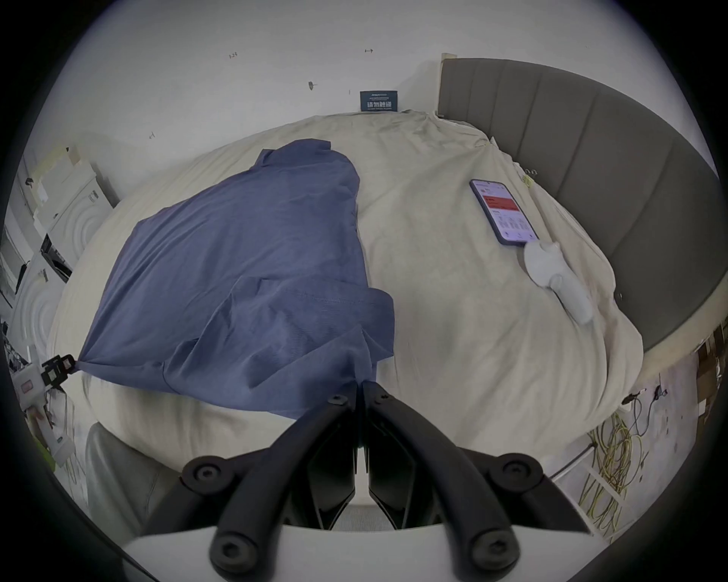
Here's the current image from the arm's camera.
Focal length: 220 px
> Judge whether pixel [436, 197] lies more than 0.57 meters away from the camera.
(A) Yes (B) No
(B) No
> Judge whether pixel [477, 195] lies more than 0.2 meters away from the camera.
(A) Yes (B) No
(A) Yes
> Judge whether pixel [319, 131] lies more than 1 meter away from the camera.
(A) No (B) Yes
(A) No
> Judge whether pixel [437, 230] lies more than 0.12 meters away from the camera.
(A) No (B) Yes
(B) Yes
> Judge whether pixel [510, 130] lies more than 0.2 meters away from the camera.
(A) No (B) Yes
(B) Yes
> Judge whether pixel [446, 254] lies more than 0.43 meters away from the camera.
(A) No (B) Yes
(A) No
